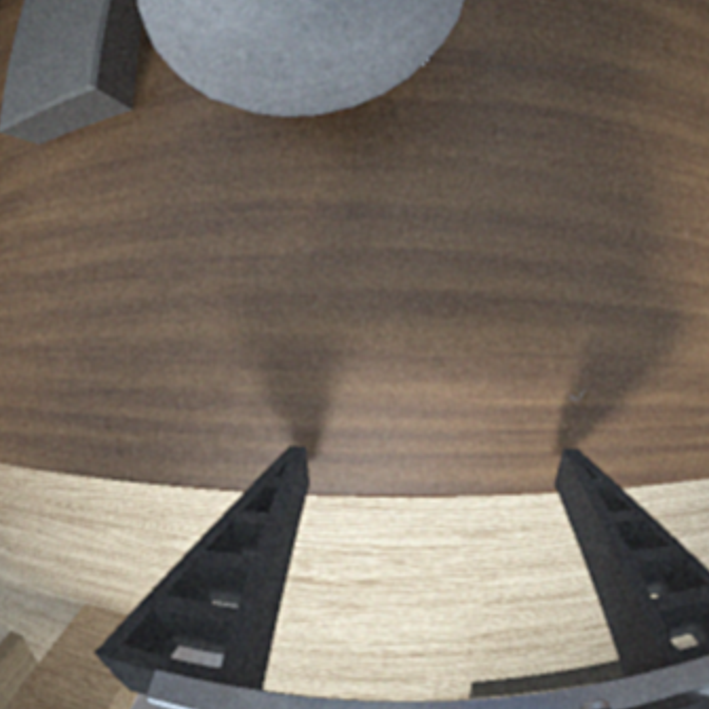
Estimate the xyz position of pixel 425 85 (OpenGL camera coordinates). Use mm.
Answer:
(16, 71, -101)

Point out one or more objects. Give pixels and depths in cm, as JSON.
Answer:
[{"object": "block", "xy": [96, 28], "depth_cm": 8.2}]

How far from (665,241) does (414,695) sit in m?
1.67

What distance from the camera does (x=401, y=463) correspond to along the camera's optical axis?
4.64 inches

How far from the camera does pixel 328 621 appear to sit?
1180mm

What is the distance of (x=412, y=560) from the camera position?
112.0 cm

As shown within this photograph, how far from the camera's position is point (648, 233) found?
10.2cm

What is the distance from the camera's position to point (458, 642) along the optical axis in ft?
3.83

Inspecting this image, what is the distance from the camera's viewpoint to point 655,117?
0.10m

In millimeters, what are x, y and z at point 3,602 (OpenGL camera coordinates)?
(-1638, -1055, -1340)

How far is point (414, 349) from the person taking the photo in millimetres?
112

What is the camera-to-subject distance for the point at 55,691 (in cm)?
83.9

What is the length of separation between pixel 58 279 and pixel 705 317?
7.84 inches

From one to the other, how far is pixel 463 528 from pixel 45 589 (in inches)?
63.20

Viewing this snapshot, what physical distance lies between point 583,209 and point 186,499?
124.5 centimetres
